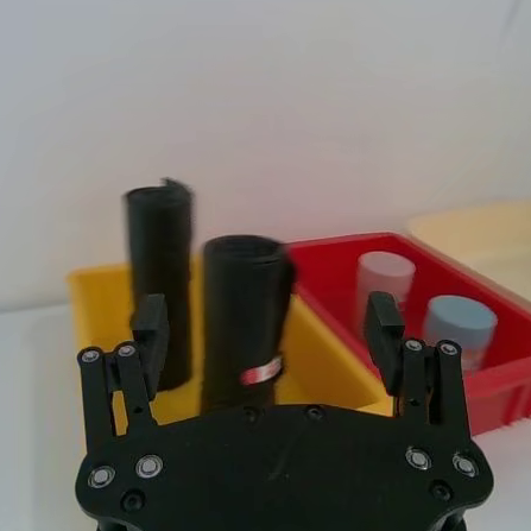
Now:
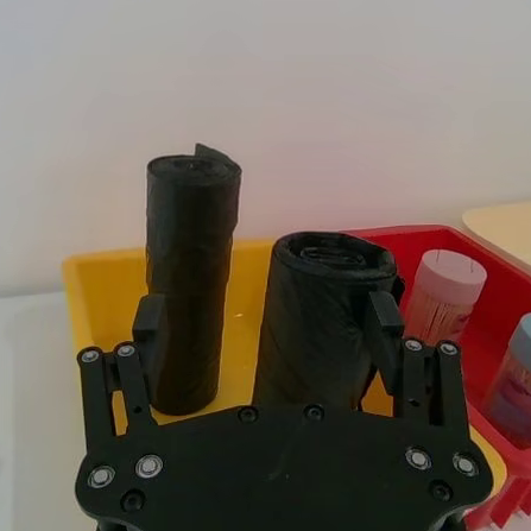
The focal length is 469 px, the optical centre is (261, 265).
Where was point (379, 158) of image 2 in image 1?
[321, 174]
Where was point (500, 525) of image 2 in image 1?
hidden
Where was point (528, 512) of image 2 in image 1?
hidden
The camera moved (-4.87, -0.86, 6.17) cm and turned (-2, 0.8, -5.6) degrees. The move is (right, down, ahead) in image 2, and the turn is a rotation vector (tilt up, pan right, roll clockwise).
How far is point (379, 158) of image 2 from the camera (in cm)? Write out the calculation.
Same point in image 1: (321, 174)
Lens distortion: small
Without the rotation = (321, 174) rotated by (2, -0.8, 5.6) degrees = (324, 163)
Disparity in x = 324 - 379 = -55 px
Pixels from centre = 324 - 261 = 63 px
Depth = (focal length · move right - pixels from centre · move ahead) / disparity = (469 · (-4.87) - 63 · 6.17) / (-55) = (-2284.03 - 388.71) / (-55) = -2672.74 / (-55) = 48.6 cm
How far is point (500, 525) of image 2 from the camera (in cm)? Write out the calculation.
Same point in image 1: hidden, so can't triangulate
Estimated depth ≈ 26.9 cm
